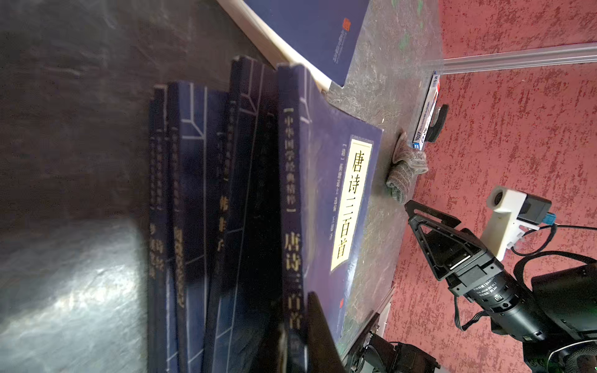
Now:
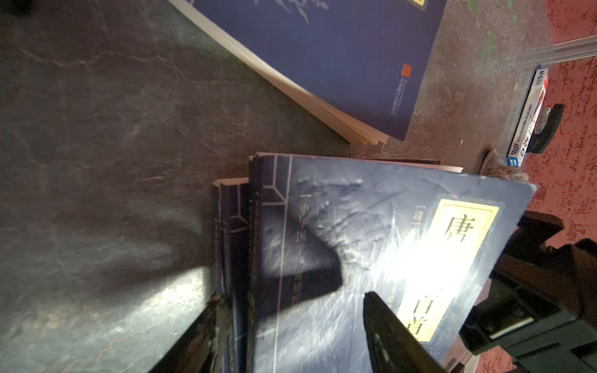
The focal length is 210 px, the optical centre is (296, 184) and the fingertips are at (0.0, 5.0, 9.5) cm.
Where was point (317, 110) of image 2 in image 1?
[266, 47]
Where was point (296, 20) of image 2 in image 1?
out of view
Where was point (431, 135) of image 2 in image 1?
[361, 107]
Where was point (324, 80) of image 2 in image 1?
[274, 12]
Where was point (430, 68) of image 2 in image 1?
[362, 45]
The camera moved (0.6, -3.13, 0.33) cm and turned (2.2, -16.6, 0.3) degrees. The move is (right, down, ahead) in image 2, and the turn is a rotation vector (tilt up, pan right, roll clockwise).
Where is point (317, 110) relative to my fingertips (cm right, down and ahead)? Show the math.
Same point in image 1: (266, 47)
Lens distortion: small
Corrected for the turn = (266, 47) rotated by (-2.2, 16.6, -0.3) degrees = (327, 58)
Disparity in y = 58 - 110 = -52 px
Pixels from centre = 58 - 184 = -126 px
Depth = (focal length · move down - pixels from centre · move ahead) / disparity = (210 · (-3.13) - (-126) · 0.33) / (-52) = (-657.3 - (-41.58)) / (-52) = -615.72 / (-52) = 11.8 cm
Right of the camera ≈ 1.2 cm
Down from the camera ≈ -3.9 cm
From the fingertips = (right, down, depth) - fingertips = (1.2, -3.9, 11.8) - (0.0, 5.0, 9.5) = (1.2, -8.9, 2.3) cm
If I closed now, would that point be between the fingertips? no
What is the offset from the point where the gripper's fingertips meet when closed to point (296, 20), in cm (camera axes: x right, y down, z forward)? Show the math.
Same point in image 1: out of view, so can't triangulate
Depth ≈ 10.4 cm
Right of the camera ≈ 0.0 cm
Down from the camera ≈ -7.7 cm
From the fingertips = (right, down, depth) - fingertips = (0.0, -7.7, 10.4) - (0.0, 5.0, 9.5) = (0.0, -12.7, 0.9) cm
If I closed now, would that point be between the fingertips? no
